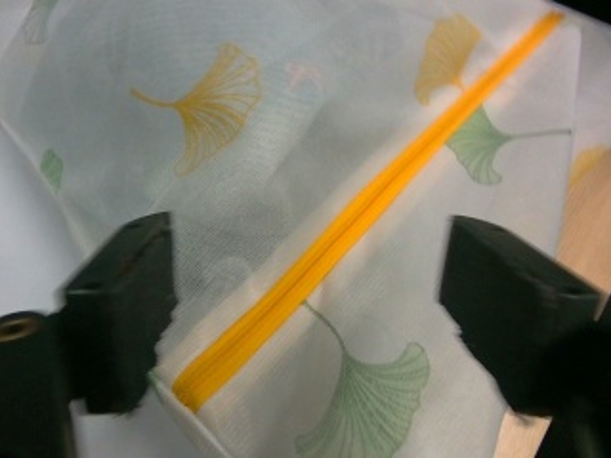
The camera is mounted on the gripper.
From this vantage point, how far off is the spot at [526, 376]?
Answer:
0.073 metres
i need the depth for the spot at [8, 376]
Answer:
0.053 metres
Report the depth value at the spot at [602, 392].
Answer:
0.064 metres
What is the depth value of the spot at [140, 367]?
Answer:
0.073 metres
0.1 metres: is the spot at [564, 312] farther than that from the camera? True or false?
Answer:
false
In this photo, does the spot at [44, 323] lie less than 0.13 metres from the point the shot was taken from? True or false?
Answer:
true
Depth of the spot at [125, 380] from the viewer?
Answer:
0.067 metres
